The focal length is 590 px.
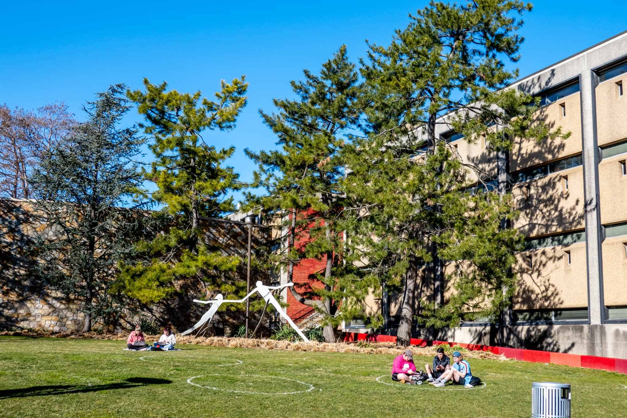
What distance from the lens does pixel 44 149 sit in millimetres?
36906

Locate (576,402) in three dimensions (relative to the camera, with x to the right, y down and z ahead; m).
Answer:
(5.07, 3.74, 11.34)

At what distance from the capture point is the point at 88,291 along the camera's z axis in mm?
26828

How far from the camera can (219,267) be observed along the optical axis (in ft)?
92.2

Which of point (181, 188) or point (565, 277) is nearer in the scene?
point (565, 277)

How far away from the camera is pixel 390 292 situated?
2427 centimetres

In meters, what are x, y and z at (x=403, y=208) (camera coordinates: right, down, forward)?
(3.31, -0.02, 21.59)

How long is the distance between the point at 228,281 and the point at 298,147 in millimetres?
7661

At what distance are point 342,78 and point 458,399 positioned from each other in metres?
21.1

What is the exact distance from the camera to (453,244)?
70.5 feet

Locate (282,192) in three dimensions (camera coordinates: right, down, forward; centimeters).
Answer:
(-142, -78, 2709)

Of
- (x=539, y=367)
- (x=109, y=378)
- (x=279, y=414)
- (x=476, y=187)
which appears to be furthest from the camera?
(x=476, y=187)

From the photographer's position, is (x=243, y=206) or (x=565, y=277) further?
(x=243, y=206)

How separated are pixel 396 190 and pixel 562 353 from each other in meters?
8.25

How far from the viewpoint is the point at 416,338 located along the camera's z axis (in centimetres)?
2933

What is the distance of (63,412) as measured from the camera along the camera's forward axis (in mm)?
8344

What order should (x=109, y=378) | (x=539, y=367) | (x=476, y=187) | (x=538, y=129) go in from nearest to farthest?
1. (x=109, y=378)
2. (x=539, y=367)
3. (x=538, y=129)
4. (x=476, y=187)

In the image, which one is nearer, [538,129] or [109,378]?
[109,378]

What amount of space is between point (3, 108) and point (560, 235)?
34.1m

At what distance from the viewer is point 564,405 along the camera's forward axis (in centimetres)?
748

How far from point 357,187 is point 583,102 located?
9406mm

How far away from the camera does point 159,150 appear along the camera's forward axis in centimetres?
2819

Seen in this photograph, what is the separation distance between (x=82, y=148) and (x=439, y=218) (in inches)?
659
